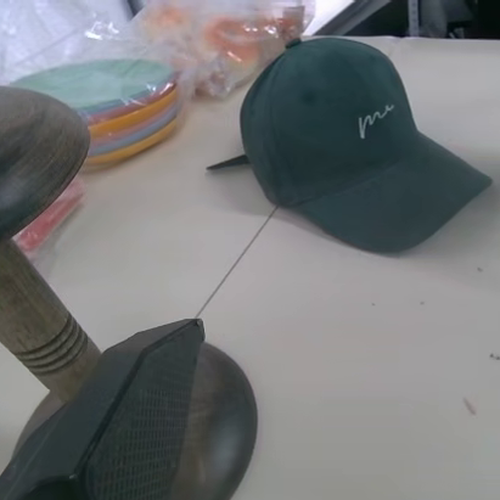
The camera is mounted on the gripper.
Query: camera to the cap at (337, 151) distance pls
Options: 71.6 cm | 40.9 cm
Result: 40.9 cm
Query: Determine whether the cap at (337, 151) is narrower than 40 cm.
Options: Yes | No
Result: Yes
